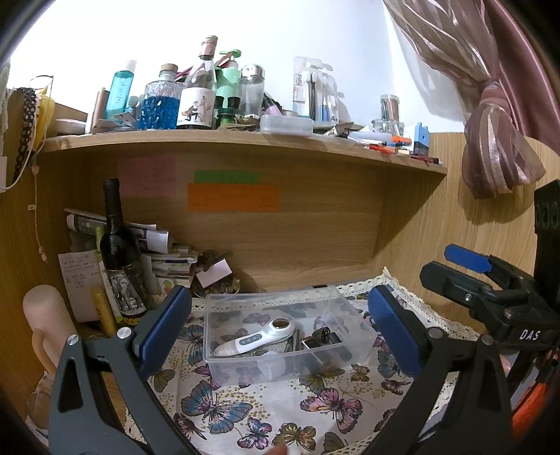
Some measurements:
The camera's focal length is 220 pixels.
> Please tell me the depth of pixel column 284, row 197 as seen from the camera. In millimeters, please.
506
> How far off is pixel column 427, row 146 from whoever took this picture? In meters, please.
0.395
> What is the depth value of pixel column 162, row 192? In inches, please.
16.6
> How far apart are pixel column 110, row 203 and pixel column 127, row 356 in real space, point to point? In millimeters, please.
293
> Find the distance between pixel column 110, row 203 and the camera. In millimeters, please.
247
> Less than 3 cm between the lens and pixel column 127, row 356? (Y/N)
N.
